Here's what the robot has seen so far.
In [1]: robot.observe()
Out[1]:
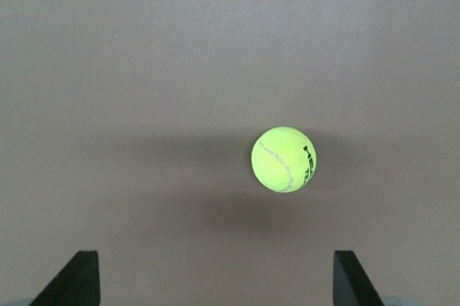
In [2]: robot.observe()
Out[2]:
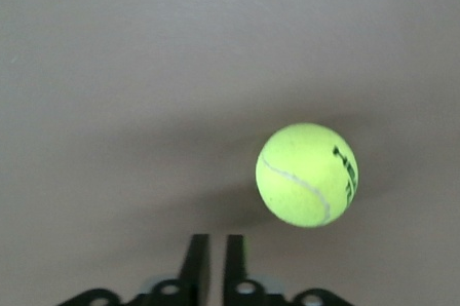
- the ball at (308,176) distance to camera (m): 0.240
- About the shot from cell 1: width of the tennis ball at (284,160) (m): 0.066
